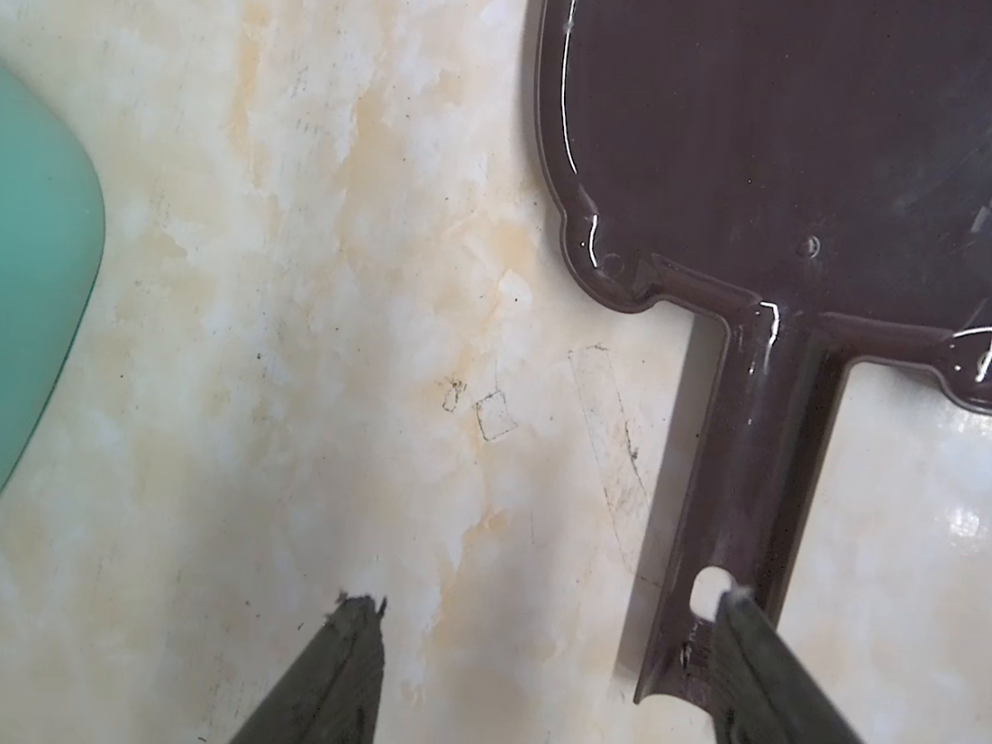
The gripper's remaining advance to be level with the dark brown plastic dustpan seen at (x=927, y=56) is 3.9 inches.
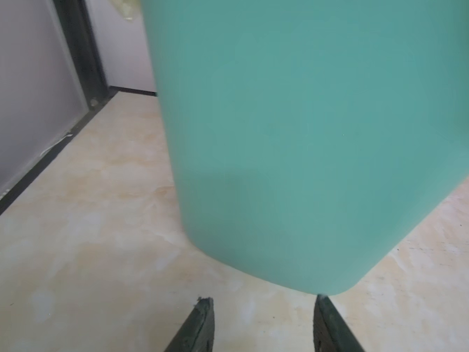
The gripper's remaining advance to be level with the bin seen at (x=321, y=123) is 1.4 inches.
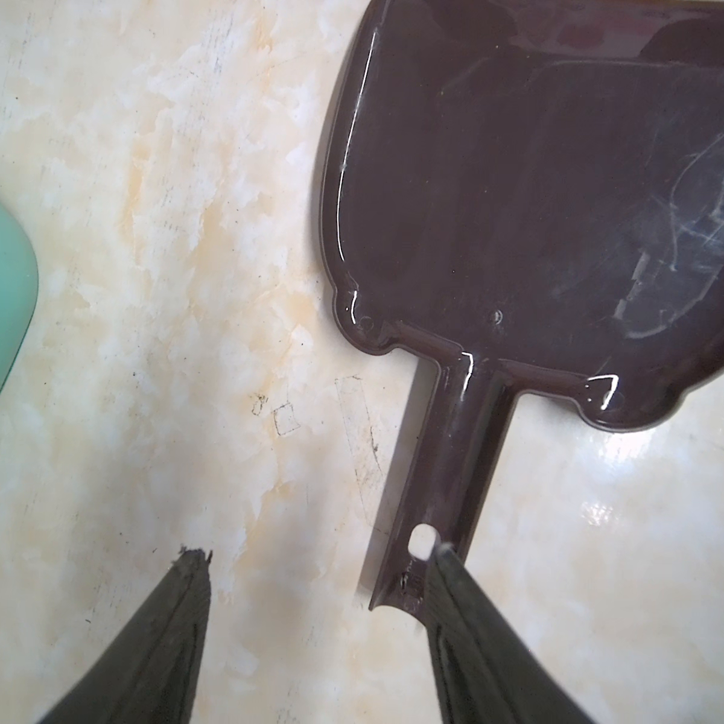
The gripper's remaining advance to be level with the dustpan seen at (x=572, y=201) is 4.0 inches.
